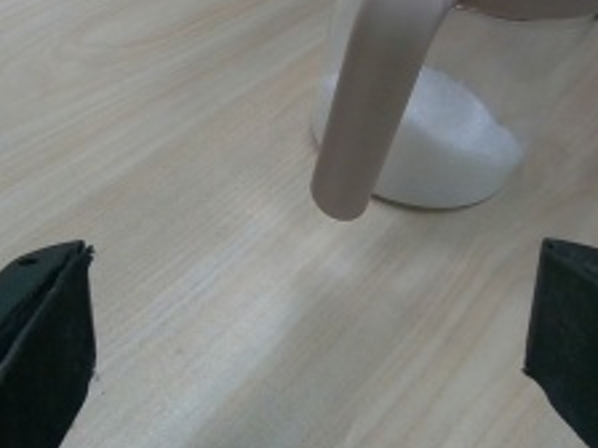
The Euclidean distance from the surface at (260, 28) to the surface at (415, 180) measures 11.5 cm.
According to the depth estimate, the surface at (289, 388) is 15.7 cm from the camera.
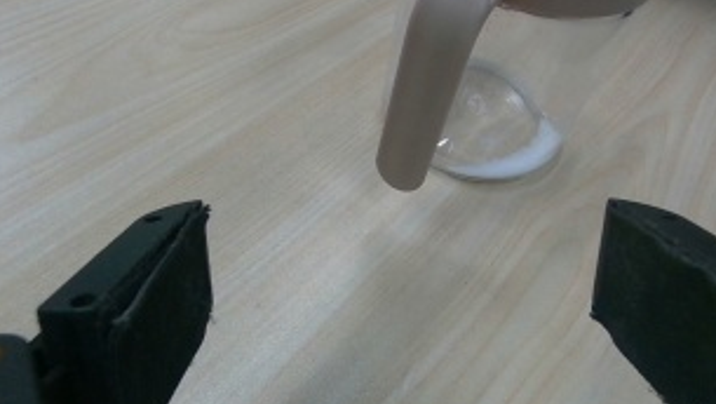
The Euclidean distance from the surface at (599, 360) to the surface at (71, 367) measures 15.2 cm.
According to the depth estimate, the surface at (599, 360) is 16.1 cm from the camera.
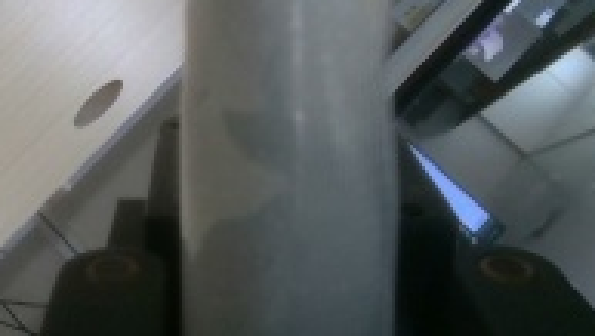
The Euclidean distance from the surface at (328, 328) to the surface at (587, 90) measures 422.9 cm.
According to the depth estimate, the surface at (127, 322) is 6.6 cm from the camera.
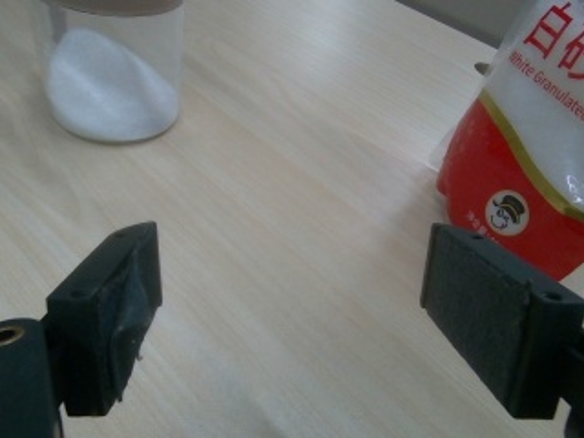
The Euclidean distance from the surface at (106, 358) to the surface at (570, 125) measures 19.9 cm.
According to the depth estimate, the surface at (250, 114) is 28.6 cm from the camera.
